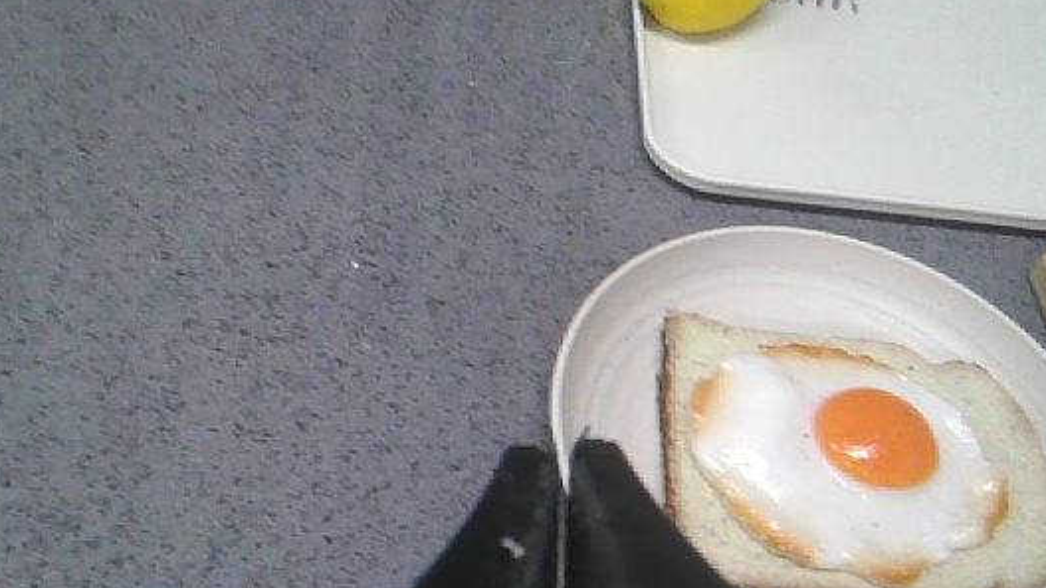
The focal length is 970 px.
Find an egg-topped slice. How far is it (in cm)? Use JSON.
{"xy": [838, 458], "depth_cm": 31.9}
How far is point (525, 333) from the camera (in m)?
0.37
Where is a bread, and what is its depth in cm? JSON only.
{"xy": [1005, 571], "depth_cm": 31.2}
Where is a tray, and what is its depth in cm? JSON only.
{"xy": [936, 78], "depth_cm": 53.7}
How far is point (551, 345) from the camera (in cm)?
36.4
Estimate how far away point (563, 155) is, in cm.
44.0
